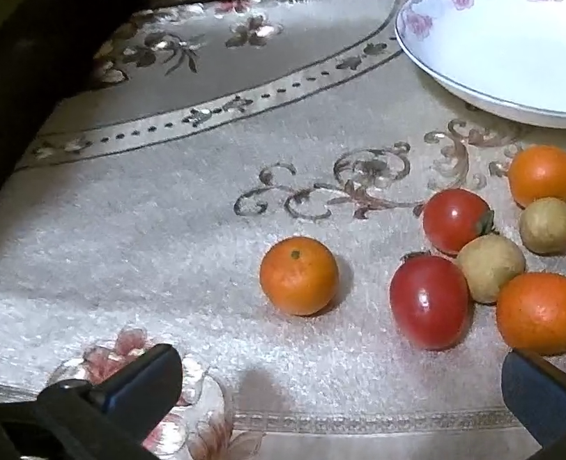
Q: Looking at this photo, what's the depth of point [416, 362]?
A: 0.183 meters
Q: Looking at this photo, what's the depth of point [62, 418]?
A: 0.083 meters
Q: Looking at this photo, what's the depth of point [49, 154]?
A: 0.303 meters
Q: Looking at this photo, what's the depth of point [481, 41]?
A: 0.311 meters
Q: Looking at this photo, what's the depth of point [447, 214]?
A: 0.204 meters
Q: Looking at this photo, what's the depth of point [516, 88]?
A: 0.274 meters
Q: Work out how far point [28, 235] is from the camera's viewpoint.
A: 0.256 meters
